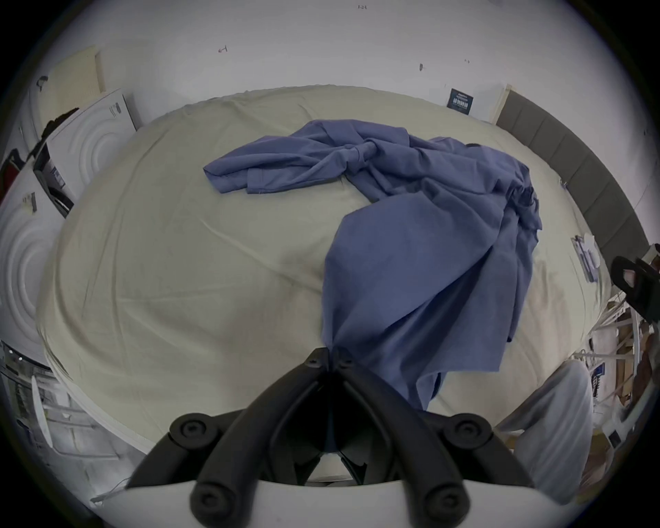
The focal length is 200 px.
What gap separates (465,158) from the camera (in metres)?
0.213

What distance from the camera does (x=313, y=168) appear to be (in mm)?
213

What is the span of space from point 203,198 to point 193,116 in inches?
22.01

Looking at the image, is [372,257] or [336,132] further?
[336,132]

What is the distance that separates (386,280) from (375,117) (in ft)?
1.415

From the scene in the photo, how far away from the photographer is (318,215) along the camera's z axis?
0.199 meters

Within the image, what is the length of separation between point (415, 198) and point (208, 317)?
0.229 m

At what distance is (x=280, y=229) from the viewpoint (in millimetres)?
187

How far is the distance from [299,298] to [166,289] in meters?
0.137

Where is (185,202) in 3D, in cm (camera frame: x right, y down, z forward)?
(-19.3, -8.3, 20.6)

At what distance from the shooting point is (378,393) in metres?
0.063

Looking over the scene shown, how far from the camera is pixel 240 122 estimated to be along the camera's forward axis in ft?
1.102

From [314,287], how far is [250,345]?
0.069 metres

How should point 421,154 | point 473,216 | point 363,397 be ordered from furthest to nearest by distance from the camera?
1. point 421,154
2. point 473,216
3. point 363,397

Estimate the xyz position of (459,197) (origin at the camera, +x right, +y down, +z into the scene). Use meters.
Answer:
(0.155, -0.080, 0.192)

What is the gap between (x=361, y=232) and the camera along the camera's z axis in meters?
0.170

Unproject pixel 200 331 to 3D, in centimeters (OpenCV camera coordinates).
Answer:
(-10.7, 5.5, 13.2)

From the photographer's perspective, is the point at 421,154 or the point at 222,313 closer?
the point at 222,313

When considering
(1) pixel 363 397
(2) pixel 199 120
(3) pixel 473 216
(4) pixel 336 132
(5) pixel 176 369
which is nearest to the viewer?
(1) pixel 363 397

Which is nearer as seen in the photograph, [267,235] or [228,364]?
[228,364]

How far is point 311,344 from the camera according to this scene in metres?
0.136

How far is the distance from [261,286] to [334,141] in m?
0.219

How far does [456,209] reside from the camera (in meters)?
0.176
